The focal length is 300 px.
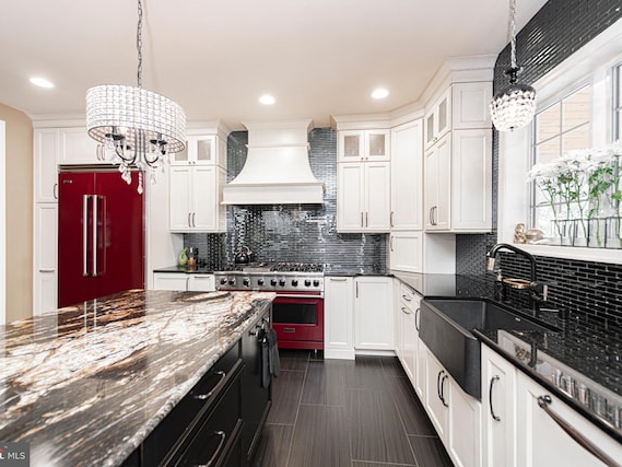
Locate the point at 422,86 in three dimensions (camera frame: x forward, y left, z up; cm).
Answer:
(289, -106, 140)

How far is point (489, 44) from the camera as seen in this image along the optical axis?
228 centimetres

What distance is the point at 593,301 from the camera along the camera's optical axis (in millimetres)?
1501

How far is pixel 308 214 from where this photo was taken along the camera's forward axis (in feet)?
12.9

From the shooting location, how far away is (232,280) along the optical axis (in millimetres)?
3399

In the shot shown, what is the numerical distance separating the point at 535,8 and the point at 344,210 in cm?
224

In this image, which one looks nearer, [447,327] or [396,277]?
[447,327]

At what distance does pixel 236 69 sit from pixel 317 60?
70 centimetres

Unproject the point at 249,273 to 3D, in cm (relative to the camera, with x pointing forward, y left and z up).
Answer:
(337, 70, -46)

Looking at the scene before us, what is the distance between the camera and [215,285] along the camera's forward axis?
3.42 meters

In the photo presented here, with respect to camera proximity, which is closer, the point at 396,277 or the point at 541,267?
the point at 541,267

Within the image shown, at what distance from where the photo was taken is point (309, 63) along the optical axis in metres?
2.47

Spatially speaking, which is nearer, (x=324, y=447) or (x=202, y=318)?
(x=202, y=318)

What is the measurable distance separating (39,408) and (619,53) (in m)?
2.67

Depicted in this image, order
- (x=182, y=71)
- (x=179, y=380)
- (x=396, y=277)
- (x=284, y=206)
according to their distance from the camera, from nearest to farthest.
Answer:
(x=179, y=380) → (x=182, y=71) → (x=396, y=277) → (x=284, y=206)

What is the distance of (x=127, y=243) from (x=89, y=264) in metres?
0.48

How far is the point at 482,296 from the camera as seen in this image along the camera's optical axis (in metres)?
2.03

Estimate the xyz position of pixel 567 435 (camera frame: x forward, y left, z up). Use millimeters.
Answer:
(822, -690, -544)

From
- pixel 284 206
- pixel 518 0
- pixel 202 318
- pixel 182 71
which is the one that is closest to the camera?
pixel 202 318

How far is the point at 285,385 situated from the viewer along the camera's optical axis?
2.67 m

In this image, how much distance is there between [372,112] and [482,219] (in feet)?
5.67

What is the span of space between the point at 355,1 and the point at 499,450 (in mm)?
2362

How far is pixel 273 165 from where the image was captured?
364cm
